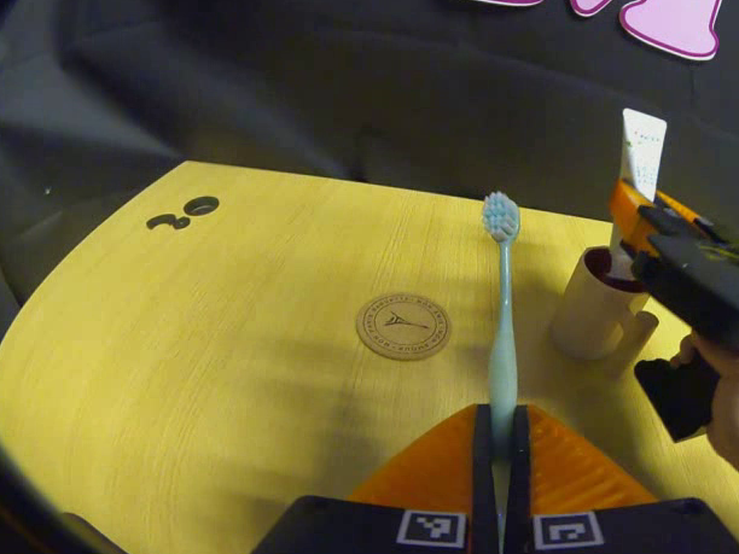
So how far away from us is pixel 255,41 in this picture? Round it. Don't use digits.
Forty-one centimetres.
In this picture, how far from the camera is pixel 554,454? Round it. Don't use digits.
Ten centimetres.
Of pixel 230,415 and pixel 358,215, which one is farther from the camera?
Pixel 358,215.
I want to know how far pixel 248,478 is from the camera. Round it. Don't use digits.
Twenty-four centimetres.
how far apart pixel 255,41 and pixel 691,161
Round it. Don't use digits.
Sixty-seven centimetres.
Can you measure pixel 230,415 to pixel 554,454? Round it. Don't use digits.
Twenty-six centimetres.
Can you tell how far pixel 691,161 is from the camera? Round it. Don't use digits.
Forty centimetres.
